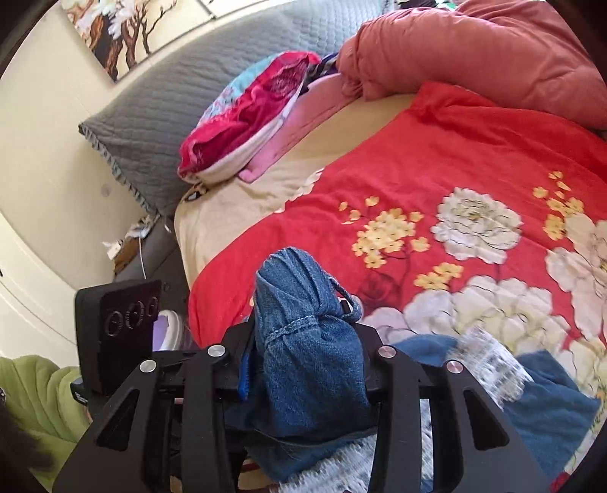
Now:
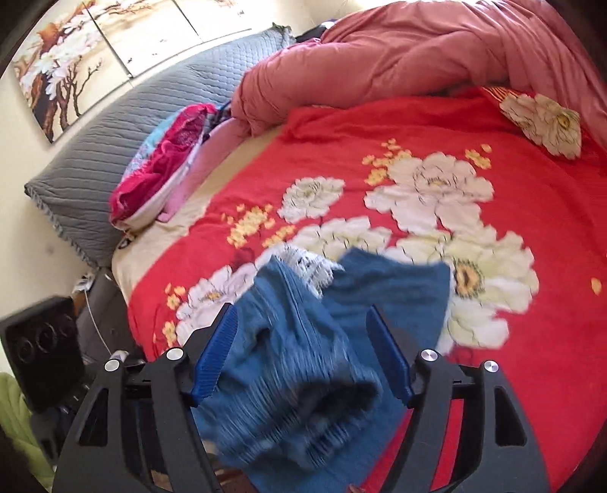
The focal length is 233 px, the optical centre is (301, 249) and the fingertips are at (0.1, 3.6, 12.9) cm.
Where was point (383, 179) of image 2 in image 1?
[562, 235]
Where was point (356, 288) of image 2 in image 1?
[536, 408]
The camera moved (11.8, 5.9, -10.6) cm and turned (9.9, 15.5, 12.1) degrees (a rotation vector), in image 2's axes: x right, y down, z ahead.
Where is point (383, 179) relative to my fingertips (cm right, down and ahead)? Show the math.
Same point in image 1: (562, 235)
Lens distortion: too large to triangulate
Estimated depth: about 31.1 cm
Right of the camera: about 11.9 cm
Down from the camera: about -10.2 cm
From the fingertips = (right, down, depth) - fingertips = (11.9, -10.2, 31.1) - (0.1, 3.6, 12.9) = (11.8, -13.8, 18.2) cm
If I closed now, would that point be between the fingertips? no
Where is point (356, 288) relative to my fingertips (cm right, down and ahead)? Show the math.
Same point in image 1: (536, 408)
Lens distortion: too large to triangulate
Estimated depth: about 19.2 cm
Right of the camera: about 4.7 cm
Down from the camera: about 3.2 cm
From the fingertips = (right, down, depth) - fingertips = (4.7, 3.2, 19.2) - (0.1, 3.6, 12.9) = (4.6, -0.4, 6.3) cm
If I closed now, would that point be between the fingertips? no
